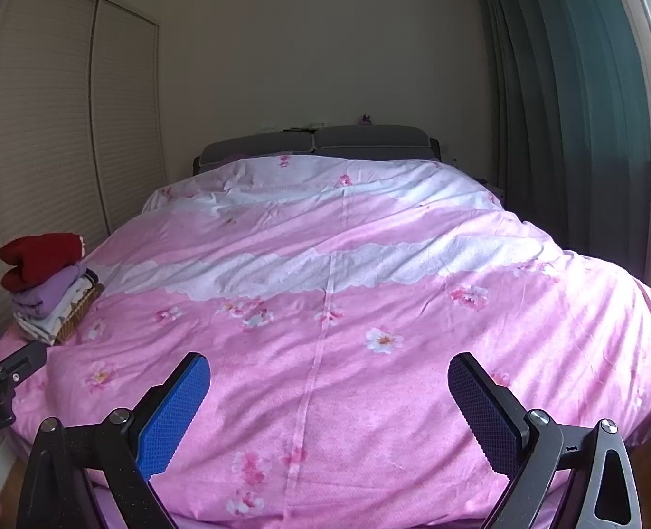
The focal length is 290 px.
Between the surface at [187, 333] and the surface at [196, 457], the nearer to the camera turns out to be the surface at [196, 457].
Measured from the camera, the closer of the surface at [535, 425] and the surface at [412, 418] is the surface at [535, 425].
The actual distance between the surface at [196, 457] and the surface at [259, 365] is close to 170 mm.
